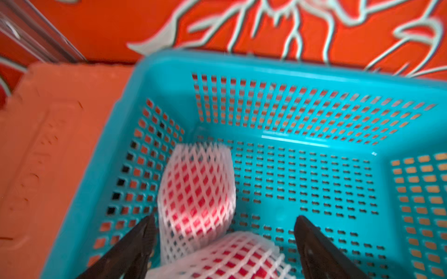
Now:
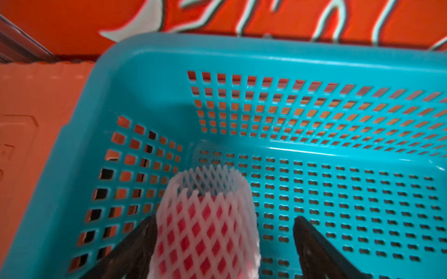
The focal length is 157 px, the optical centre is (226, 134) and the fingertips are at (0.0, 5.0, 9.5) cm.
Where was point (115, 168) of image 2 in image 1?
[138, 142]
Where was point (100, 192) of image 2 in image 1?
[129, 155]
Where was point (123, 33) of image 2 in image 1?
[145, 47]
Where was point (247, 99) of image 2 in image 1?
[240, 96]
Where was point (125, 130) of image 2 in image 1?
[146, 118]
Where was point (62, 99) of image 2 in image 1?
[100, 92]
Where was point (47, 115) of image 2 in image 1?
[89, 102]
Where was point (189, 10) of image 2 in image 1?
[194, 34]
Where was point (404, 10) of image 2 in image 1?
[340, 41]
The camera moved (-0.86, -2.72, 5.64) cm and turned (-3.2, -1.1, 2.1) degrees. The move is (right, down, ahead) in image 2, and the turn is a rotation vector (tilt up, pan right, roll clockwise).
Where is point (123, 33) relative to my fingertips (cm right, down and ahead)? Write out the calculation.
In image 1: (145, 47)
Lens distortion: small
Corrected for the turn = (145, 47) rotated by (3.2, 1.1, -2.1) degrees = (143, 39)
Disparity in x = 143 - 123 = 20 px
Pixels from centre = 143 - 226 = -83 px
Depth = (focal length × move right - pixels from centre × move ahead) / disparity = (157 × (-0.86) - (-83) × 5.64) / 20 = (-135.02 - (-468.12)) / 20 = 333.1 / 20 = 16.7 cm
Right of the camera ≈ -11.1 cm
Down from the camera ≈ -10.2 cm
From the fingertips = (right, down, depth) - fingertips = (-11.1, -10.2, 16.7) - (0.0, 5.0, 9.5) = (-11.1, -15.2, 7.2) cm
Between the fingers? no
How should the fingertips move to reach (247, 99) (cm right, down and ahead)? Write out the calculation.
In image 1: (240, 96)
Lens distortion: small
Corrected for the turn = (240, 96) rotated by (3.2, 1.1, -2.1) degrees = (242, 86)
Disparity in y = 86 - 99 = -13 px
Pixels from centre = 86 - 134 = -48 px
Depth = (focal length × move down - pixels from centre × move ahead) / disparity = (157 × (-2.72) - (-48) × 5.64) / (-13) = (-427.04 - (-270.72)) / (-13) = -156.32 / (-13) = 12.0 cm
Right of the camera ≈ 1.6 cm
Down from the camera ≈ -2.5 cm
From the fingertips = (right, down, depth) - fingertips = (1.6, -2.5, 12.0) - (0.0, 5.0, 9.5) = (1.6, -7.5, 2.5) cm
Between the fingers? no
